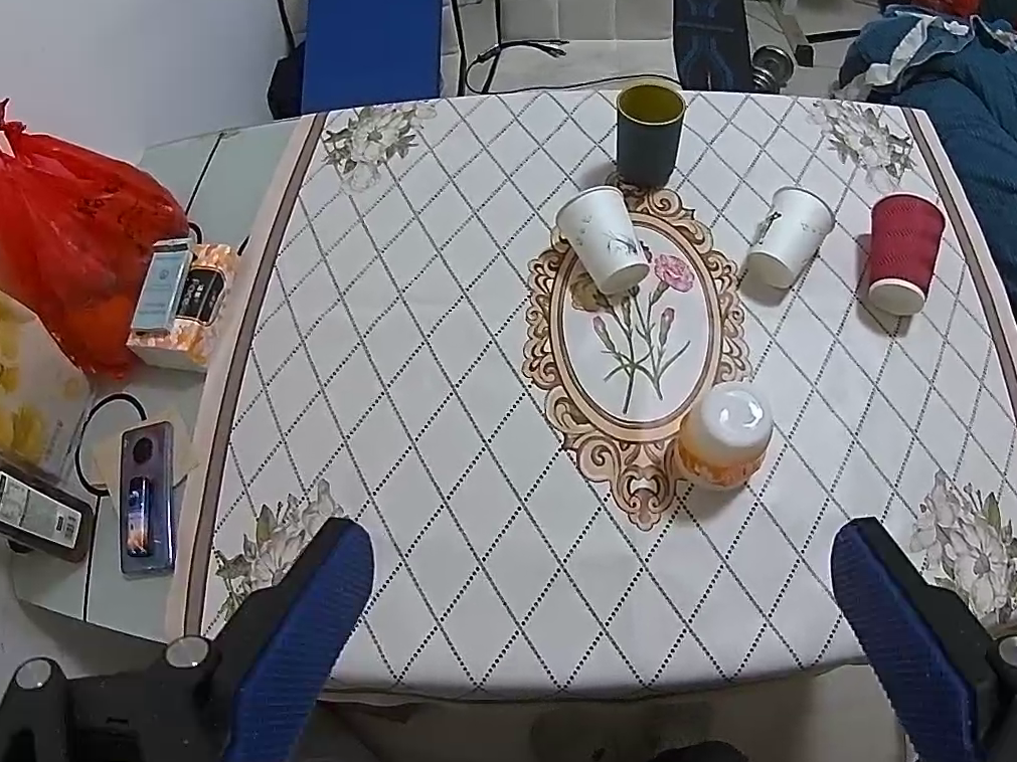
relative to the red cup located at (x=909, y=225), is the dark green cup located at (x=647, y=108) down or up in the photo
Up

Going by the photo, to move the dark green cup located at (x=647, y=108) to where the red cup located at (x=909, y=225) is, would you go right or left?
Right

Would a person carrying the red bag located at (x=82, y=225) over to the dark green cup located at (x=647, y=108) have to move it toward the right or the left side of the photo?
Right

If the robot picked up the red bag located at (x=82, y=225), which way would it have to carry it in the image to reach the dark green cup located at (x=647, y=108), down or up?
Up

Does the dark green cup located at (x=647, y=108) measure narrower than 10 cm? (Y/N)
Y

